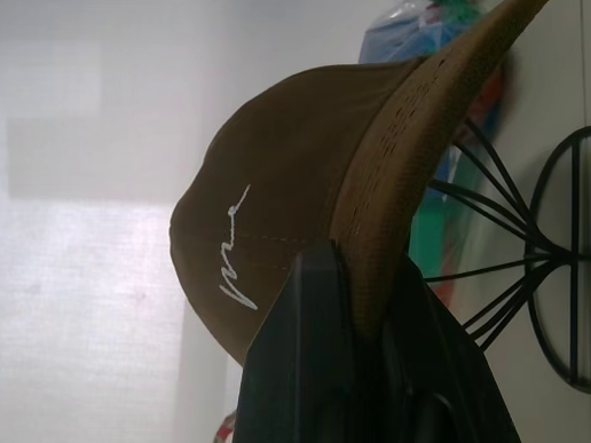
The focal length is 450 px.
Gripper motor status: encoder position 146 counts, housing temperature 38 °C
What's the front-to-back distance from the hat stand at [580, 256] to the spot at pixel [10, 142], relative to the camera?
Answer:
52.2 centimetres
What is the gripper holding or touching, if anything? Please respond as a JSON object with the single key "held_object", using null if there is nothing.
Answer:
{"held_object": "brown hat"}
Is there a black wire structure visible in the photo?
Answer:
Yes, there is.
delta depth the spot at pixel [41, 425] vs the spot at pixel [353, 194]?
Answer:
60.6 centimetres
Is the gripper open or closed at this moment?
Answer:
Closed on an item
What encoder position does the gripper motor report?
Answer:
146 counts
